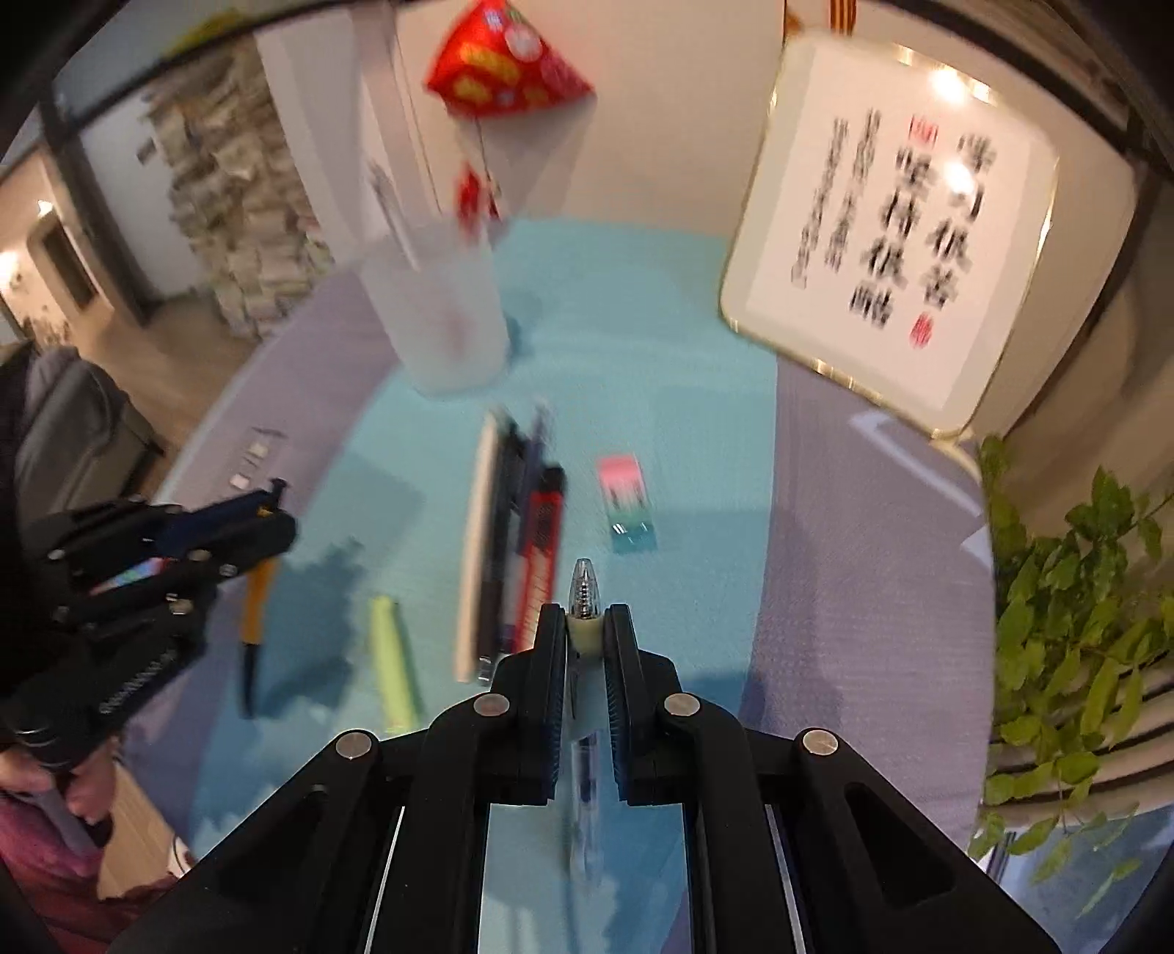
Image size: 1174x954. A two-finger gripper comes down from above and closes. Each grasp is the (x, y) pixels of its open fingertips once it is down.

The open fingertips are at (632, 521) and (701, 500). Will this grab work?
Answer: No

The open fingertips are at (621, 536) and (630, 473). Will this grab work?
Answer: No

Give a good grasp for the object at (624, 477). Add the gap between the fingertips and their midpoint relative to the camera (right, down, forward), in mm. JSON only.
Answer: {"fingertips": [[583, 510], [666, 497]], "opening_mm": 41, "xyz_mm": [20, 1, 217]}

